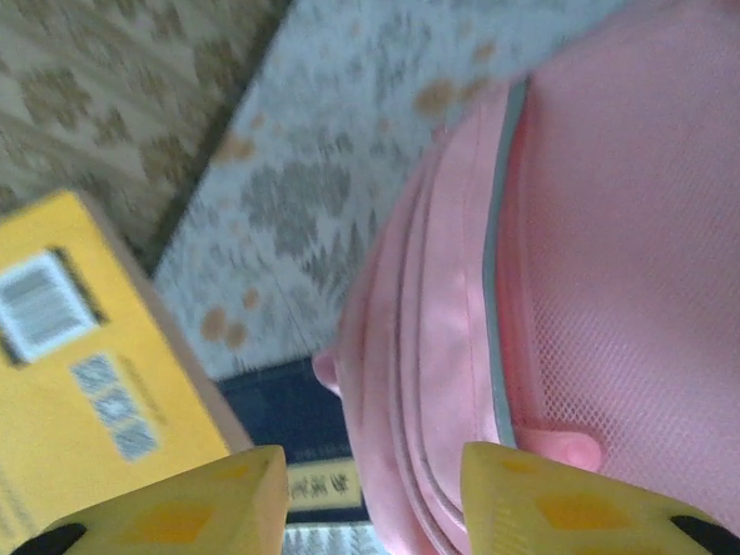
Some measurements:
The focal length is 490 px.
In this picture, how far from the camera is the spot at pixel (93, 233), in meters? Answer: 0.183 meters
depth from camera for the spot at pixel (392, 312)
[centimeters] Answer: 26.3 centimeters
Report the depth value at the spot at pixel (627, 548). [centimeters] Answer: 5.8 centimeters
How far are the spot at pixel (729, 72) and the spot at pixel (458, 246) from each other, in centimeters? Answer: 11.9 centimeters
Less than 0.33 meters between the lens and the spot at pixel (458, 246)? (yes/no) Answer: yes
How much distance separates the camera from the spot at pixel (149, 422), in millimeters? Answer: 188 millimeters
